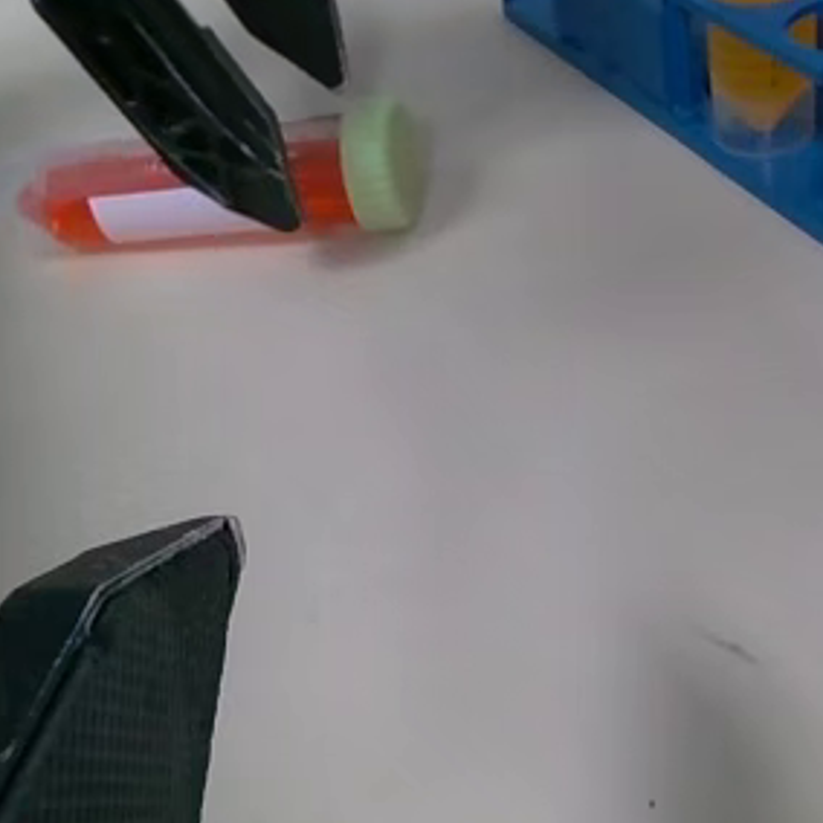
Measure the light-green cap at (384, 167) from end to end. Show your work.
Real span ≈ 3.2 cm
Edges: (374, 98), (393, 230)
Span in pixels = √((393 - 374)² + (230 - 98)²) = 133 px
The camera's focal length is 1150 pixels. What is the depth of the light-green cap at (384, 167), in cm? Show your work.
Depth = focal length × real span / span in pixels = 1150 × 3.2 / 133 = 27.7 cm
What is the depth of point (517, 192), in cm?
29.9
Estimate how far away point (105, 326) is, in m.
0.28
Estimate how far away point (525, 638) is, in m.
0.19
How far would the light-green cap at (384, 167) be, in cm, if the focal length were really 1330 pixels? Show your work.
Depth = focal length × real span / span in pixels = 1330 × 3.2 / 133 = 32.0 cm
